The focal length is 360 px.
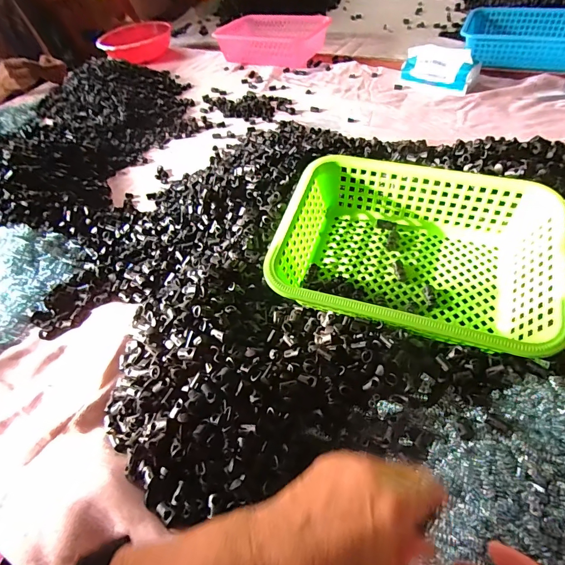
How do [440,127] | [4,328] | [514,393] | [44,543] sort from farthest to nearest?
[440,127] → [4,328] → [514,393] → [44,543]

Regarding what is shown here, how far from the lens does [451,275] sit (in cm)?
45.6

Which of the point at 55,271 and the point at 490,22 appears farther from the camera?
the point at 490,22

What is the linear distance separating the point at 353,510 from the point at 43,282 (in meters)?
0.505

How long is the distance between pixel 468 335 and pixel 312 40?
0.994 m

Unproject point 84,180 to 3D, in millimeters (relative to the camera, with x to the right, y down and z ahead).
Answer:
(-375, -194, 692)

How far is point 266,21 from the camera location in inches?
44.74

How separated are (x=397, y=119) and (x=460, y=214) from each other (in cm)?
42.3

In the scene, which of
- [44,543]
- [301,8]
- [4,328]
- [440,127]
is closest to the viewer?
[44,543]

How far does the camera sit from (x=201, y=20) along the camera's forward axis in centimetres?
145.4

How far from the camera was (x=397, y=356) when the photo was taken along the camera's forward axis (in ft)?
1.233

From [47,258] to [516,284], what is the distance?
633 millimetres

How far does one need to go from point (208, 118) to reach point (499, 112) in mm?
647

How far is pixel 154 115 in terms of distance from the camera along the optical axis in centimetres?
85.4

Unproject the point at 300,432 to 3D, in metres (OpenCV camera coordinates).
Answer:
(0.018, 0.147, 0.357)

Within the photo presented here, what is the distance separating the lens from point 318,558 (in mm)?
199

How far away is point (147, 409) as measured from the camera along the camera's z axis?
374mm

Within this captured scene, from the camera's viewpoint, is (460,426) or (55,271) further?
(55,271)

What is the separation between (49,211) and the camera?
1.967 feet

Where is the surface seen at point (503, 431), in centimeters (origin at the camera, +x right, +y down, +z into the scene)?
(20.2, 13.6, 33.3)

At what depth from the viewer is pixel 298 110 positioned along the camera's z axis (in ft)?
2.819

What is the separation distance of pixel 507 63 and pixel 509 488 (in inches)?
38.34

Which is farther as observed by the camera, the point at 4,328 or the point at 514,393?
the point at 4,328
